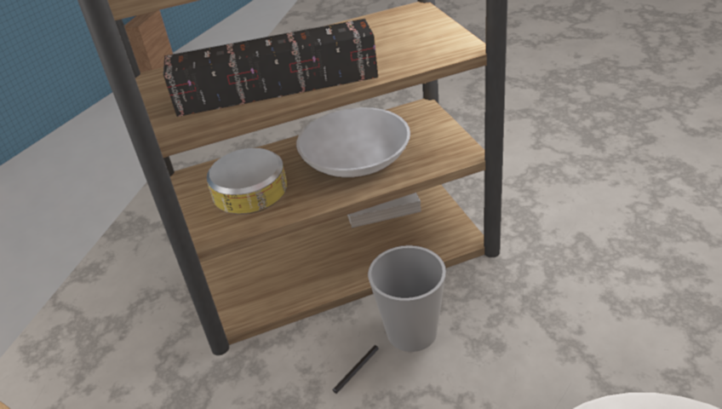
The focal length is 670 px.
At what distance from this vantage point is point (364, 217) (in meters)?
0.886

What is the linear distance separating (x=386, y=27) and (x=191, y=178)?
288mm

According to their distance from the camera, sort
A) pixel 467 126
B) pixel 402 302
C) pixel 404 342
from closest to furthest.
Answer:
1. pixel 402 302
2. pixel 404 342
3. pixel 467 126

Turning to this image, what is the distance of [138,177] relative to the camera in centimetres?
262.6

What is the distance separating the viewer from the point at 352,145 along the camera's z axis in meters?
0.801

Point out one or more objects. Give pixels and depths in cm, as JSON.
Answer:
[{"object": "bowl", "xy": [353, 141], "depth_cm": 80.7}, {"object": "can", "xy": [247, 181], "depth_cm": 71.2}, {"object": "box", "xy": [270, 66], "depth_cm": 62.7}]

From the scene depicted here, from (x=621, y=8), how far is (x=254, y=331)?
3.420 feet

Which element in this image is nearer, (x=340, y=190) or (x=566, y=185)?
(x=340, y=190)

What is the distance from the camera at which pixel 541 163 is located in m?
0.980

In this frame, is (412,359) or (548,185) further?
(548,185)

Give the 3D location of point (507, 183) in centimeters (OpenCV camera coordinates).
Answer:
(21.0, -3.0, 95.1)

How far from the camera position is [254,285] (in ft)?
2.708

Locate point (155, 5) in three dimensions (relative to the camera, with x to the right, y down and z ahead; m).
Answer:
(-0.164, -0.159, 0.531)

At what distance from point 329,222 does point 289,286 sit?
12.5 cm

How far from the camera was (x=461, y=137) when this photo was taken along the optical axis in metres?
0.797

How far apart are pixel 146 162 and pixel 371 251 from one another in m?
0.344

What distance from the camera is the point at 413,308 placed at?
67.6cm

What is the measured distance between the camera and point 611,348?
0.709 m
